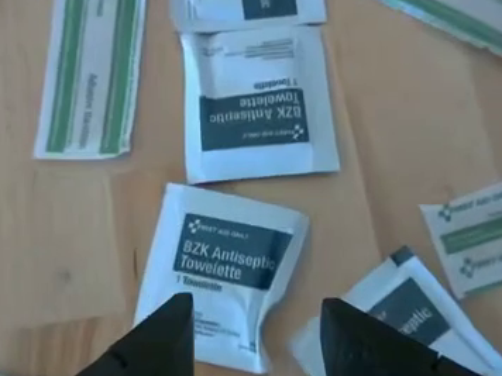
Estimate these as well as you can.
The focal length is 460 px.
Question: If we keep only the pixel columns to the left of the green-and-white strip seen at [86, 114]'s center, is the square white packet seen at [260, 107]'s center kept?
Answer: No.

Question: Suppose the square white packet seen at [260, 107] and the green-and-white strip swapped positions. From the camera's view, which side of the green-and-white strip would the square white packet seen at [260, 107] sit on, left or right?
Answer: Left.

